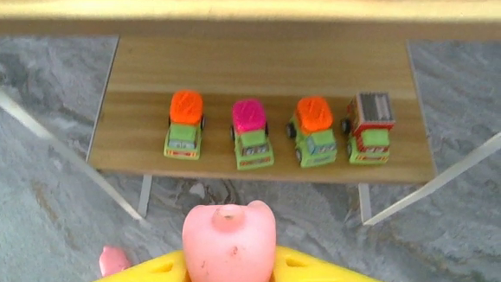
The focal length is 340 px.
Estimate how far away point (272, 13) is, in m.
0.124
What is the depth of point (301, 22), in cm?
12.5
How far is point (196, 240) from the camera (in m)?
0.077
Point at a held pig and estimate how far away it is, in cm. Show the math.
Location: (230, 260)
Edge pixels: (188, 272), (272, 272)
Apparent size = 272 - 188 = 84 px
Real size ~ 1.9 cm
Depth = focal length * real size / apparent size = 340 * 1.9 / 84 = 7.7 cm
